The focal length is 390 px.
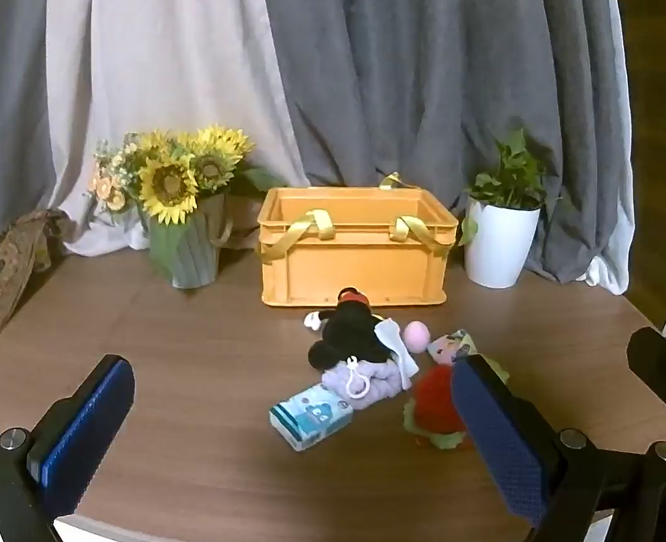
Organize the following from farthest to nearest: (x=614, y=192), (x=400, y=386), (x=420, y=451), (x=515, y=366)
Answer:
(x=614, y=192), (x=515, y=366), (x=400, y=386), (x=420, y=451)

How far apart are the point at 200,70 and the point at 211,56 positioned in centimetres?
3.7

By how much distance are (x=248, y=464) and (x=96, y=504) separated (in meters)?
0.159

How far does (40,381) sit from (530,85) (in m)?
0.915

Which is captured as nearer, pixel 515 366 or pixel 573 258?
pixel 515 366

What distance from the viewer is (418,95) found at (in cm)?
65.9

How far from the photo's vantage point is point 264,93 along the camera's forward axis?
644 millimetres

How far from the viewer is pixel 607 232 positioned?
61.5cm

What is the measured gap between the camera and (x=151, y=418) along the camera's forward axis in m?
0.376

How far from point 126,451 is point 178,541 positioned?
0.122 m

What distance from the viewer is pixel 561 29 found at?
19.50 inches

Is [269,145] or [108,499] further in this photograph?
[269,145]

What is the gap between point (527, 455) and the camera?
6.8cm

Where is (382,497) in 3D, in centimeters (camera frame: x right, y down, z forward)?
(5.1, 20.9, 31.3)

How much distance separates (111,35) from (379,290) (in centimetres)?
66.8

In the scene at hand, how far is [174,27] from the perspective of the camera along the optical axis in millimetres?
554

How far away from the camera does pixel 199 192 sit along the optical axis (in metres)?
0.510

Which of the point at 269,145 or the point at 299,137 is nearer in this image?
the point at 269,145

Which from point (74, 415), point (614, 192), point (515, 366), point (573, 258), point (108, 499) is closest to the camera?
point (74, 415)

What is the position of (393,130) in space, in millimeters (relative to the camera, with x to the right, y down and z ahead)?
(118, -263, 692)

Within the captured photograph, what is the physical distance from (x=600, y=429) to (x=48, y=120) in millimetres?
1106

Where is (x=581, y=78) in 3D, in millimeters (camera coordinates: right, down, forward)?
(440, -318, 503)

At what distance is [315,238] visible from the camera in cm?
53.7
